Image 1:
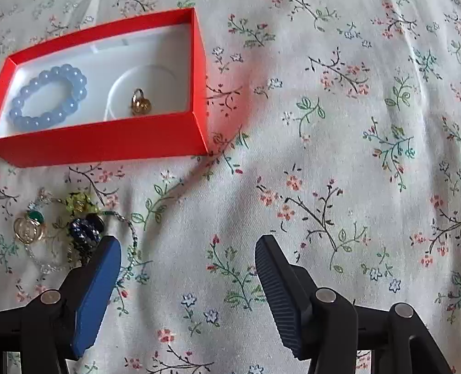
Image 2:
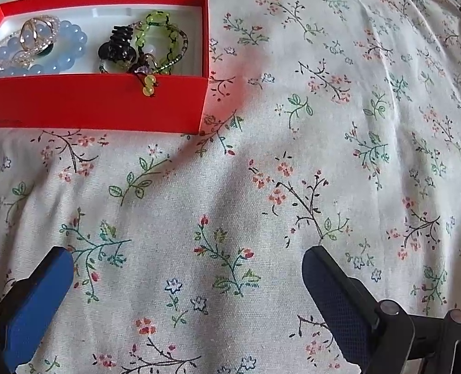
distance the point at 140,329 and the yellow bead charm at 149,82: 139 millimetres
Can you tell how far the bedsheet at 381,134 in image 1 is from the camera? 193 millimetres
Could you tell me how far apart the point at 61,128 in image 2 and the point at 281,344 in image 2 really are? 208 millimetres
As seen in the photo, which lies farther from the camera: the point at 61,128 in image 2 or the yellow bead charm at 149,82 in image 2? The point at 61,128 in image 2
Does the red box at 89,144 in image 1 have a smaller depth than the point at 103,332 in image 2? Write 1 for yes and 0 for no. 0
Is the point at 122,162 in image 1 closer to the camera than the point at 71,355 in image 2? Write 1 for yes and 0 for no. 0
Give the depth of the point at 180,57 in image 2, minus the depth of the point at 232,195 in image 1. -37 millimetres
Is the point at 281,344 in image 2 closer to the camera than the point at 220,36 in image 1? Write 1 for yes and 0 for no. 1
